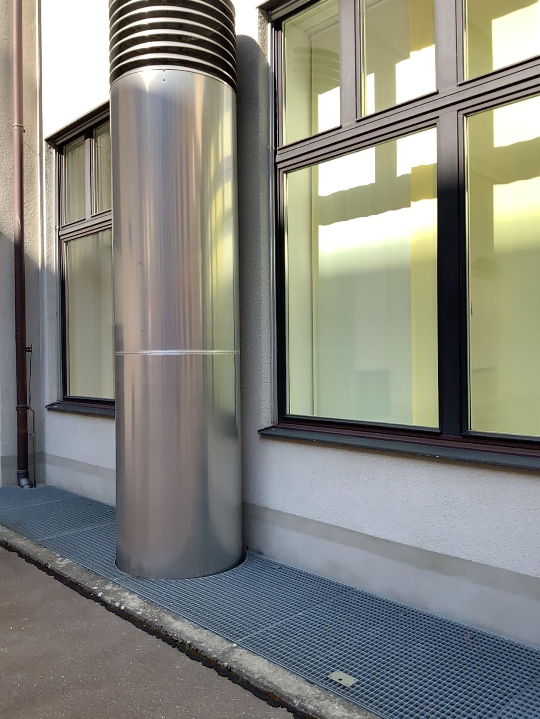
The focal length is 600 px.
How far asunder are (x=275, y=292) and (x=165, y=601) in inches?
79.3

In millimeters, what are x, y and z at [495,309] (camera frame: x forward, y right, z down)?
(3385, 1257, -272)

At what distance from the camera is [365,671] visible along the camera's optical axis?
2.45m

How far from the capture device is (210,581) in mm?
3486

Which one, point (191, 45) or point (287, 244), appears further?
point (287, 244)

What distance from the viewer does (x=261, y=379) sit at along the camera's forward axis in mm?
4059

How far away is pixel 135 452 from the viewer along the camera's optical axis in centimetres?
351

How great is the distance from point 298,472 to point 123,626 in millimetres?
1346

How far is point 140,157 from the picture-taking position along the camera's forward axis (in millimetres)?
3498

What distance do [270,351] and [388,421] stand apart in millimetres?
902

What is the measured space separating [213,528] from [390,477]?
3.66 feet

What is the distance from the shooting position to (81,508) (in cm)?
491

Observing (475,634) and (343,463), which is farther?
(343,463)

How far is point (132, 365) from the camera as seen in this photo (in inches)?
138

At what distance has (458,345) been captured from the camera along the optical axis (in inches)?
124

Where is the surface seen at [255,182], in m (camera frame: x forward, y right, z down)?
(4.07, -0.10, -1.18)

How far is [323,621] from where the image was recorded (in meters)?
2.94

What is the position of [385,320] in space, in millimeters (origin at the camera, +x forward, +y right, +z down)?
(3949, 748, -244)

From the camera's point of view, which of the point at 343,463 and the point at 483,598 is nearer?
the point at 483,598

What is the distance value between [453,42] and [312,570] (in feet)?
10.4

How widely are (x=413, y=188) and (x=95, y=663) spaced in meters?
3.11

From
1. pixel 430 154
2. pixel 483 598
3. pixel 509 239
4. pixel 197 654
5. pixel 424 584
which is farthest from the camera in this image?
pixel 430 154

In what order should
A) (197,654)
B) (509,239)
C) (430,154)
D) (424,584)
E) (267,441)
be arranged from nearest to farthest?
1. (197,654)
2. (424,584)
3. (509,239)
4. (430,154)
5. (267,441)
